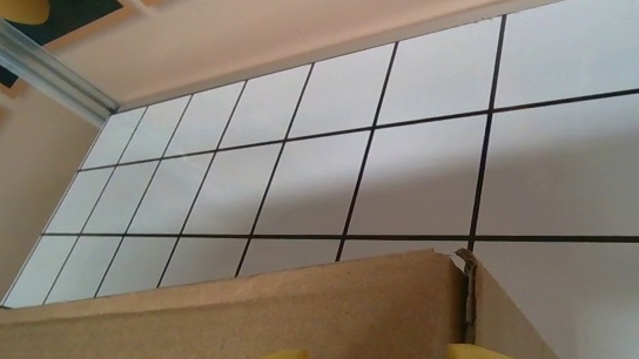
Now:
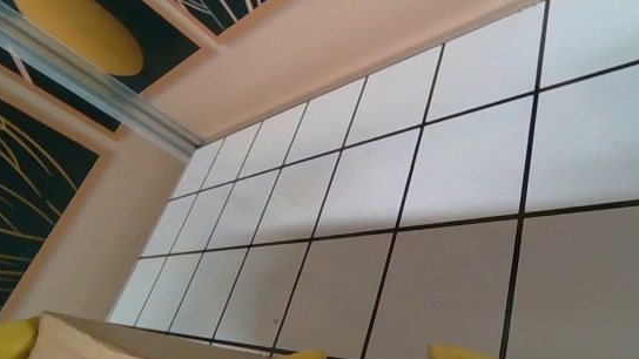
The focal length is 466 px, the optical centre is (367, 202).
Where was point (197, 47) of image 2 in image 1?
[120, 5]
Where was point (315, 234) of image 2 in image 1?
[255, 230]
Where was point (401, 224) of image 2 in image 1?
[349, 231]
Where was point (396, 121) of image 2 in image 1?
[344, 119]
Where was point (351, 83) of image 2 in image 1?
[296, 68]
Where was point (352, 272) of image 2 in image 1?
hidden
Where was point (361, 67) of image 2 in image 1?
[307, 50]
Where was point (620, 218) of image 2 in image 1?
[565, 251]
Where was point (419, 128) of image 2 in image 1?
[370, 131]
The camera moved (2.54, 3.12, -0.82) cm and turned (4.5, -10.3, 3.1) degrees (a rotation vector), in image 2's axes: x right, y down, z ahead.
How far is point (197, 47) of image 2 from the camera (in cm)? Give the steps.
Same point in image 1: (120, 5)
Lens distortion: small
Without the rotation = (120, 5) rotated by (-4.5, 10.3, -3.1) degrees = (216, 69)
Shift in y = 69 − 47 = 22 px
Pixels from centre = 69 − 202 = -133 px
Depth = (focal length × move down − pixels from centre × move ahead) / shift = (466 × 3.12 − (-133) × (-0.82)) / 22 = (1453.92 − 109.06) / 22 = 1344.86 / 22 = 61.1 cm
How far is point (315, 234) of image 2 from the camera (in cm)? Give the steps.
Same point in image 1: (255, 230)
Lens distortion: small
Without the rotation = (255, 230) rotated by (-4.5, 10.3, -3.1) degrees = (343, 270)
Shift in y = 270 − 234 = 36 px
Pixels from centre = 270 − 202 = 68 px
Depth = (focal length × move down − pixels from centre × move ahead) / shift = (466 × 3.12 − 68 × (-0.82)) / 36 = (1453.92 − (-55.76)) / 36 = 1509.68 / 36 = 41.9 cm
